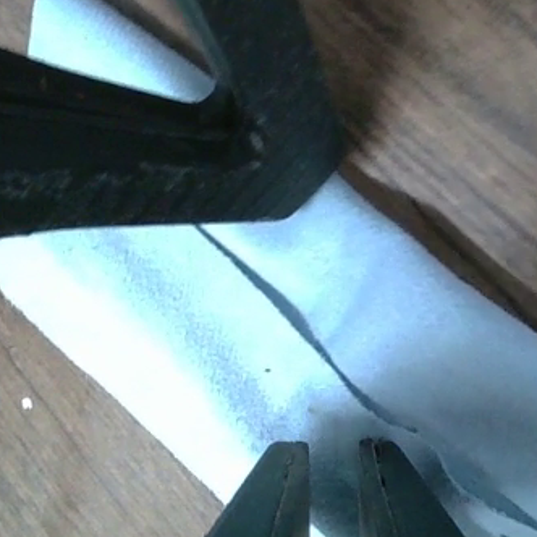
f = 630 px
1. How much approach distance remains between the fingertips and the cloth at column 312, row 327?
Around 1.1 cm
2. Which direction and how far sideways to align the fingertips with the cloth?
0.3 cm to the left
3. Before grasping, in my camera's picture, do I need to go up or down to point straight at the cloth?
Up
